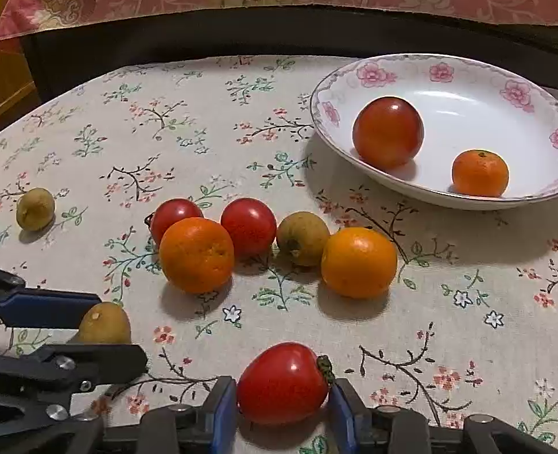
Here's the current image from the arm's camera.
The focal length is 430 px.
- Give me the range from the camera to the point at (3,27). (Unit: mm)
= 455
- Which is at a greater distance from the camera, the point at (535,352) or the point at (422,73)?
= point at (422,73)
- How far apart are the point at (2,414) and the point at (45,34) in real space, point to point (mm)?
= 552
